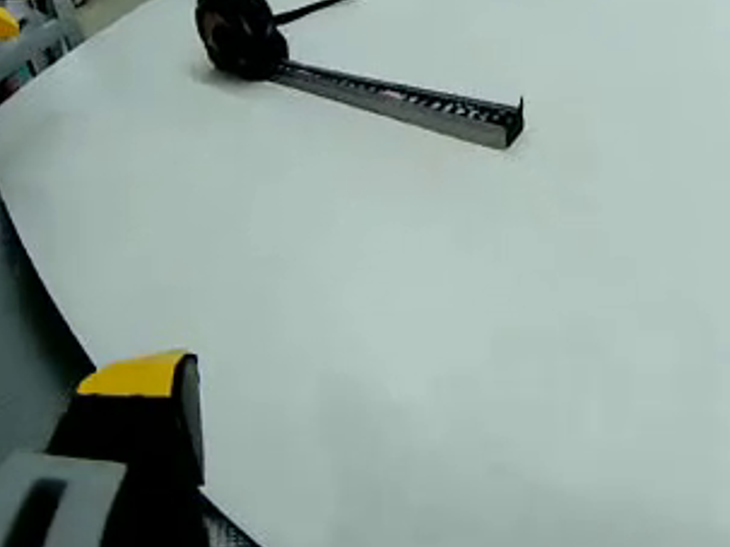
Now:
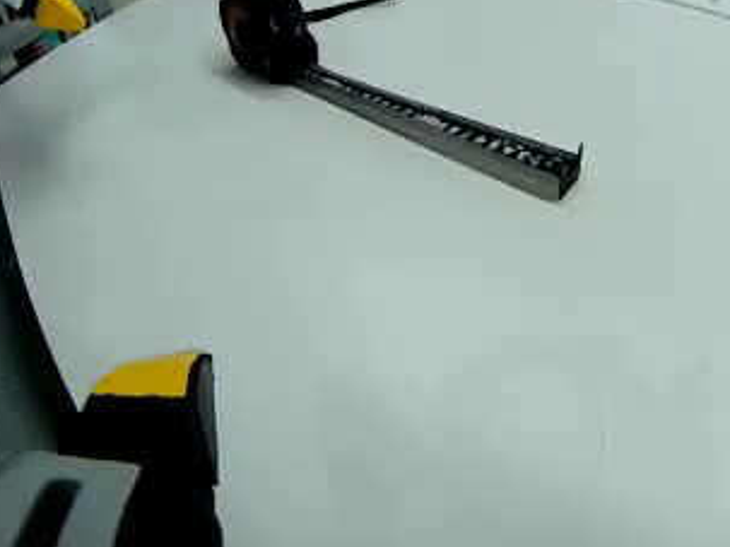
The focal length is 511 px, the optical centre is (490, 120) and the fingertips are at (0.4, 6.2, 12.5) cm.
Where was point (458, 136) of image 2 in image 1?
[417, 104]
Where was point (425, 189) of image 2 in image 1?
[397, 163]
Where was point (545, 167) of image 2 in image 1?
[492, 121]
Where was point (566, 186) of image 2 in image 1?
[514, 137]
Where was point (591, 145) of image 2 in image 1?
[536, 103]
